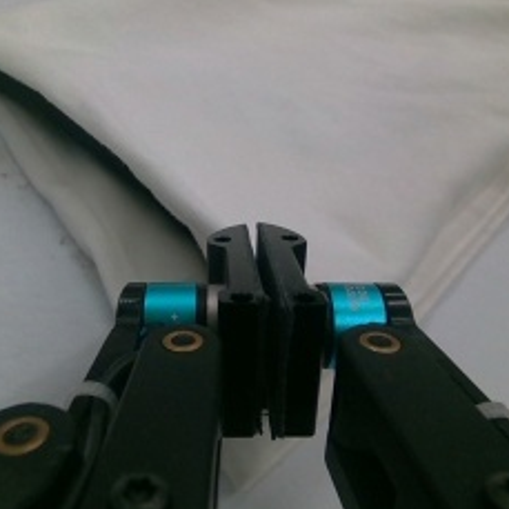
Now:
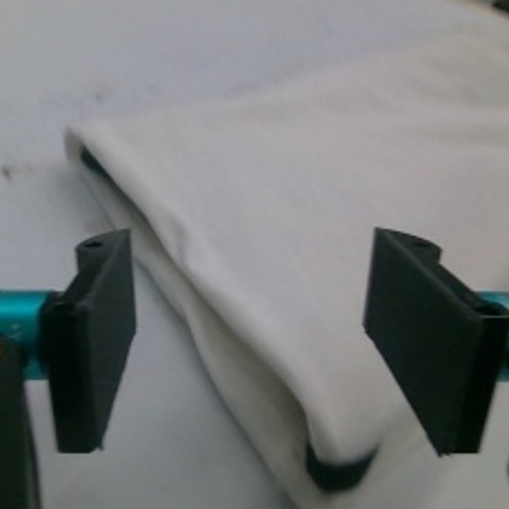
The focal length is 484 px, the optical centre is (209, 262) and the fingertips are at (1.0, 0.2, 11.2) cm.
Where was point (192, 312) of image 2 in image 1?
[103, 252]
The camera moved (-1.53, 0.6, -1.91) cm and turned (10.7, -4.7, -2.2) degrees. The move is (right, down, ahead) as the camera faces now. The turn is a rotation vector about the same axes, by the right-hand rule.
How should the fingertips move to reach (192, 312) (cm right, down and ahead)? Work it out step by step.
In image 1: (103, 252)
Lens distortion: small
Corrected for the turn = (103, 252) rotated by (-10.7, 4.7, 2.2) degrees = (142, 339)
Shift in x = 142 - 192 = -50 px
Pixels from centre = 142 - 209 = -67 px
Depth = (focal length * move right - pixels from centre * move ahead) / shift = (484 * (-1.53) - (-67) * (-1.91)) / (-50) = (-740.52 - 127.97) / (-50) = -868.49 / (-50) = 17.4 cm
Right of the camera = (x - centre x) * depth / focal length = (192 - 209) * 17.4 / 484 = -0.6 cm
Down from the camera = (y - centre y) * depth / focal length = (312 - 262) * 17.4 / 484 = 1.8 cm
From the fingertips = (right, down, depth) - fingertips = (-0.6, 1.8, 17.4) - (1.0, 0.2, 11.2) = (-1.6, 1.6, 6.2) cm
Between the fingers? no
